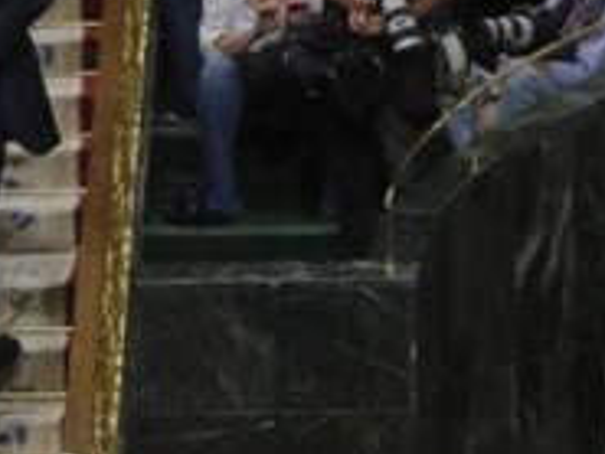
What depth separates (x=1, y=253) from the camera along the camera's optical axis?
746 centimetres

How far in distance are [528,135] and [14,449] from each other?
1.79m

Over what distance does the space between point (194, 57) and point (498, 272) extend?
91cm

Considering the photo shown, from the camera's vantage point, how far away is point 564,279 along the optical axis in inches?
325

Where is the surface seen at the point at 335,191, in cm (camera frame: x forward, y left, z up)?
(802, -7, 8)

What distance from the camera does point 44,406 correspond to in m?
6.98

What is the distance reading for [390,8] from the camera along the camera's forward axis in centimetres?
781

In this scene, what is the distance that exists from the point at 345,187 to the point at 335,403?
0.69 m

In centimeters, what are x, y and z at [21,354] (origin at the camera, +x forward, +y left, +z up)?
(704, 55, -25)

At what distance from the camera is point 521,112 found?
8284mm

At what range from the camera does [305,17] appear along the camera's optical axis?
786 centimetres

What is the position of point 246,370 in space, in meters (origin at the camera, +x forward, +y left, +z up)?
(7.44, 0.12, -0.30)

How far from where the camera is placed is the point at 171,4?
27.4ft

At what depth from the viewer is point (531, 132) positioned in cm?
817

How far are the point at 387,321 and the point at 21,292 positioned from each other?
79 cm

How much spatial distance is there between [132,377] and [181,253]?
0.61 meters

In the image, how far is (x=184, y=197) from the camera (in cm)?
810
